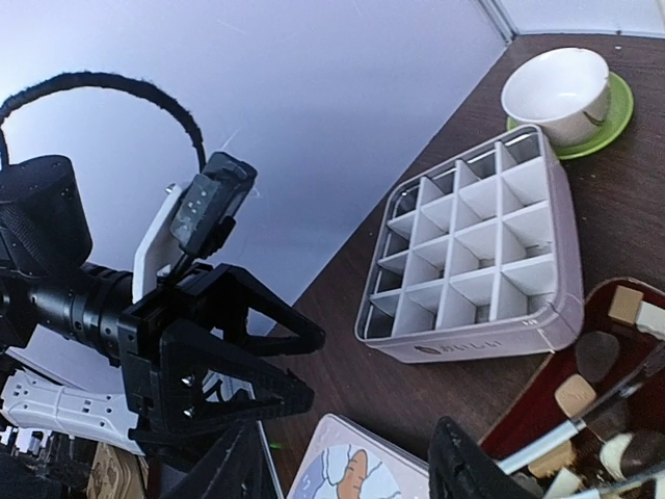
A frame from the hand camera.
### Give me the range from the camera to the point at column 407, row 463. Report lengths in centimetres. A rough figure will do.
21 cm

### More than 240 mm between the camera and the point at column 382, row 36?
yes

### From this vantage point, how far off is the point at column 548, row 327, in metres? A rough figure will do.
0.18 m

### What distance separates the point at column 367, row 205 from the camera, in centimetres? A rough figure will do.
55 cm

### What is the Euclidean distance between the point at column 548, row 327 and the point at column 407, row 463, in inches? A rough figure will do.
5 in

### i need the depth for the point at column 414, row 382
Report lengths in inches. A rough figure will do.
12 in

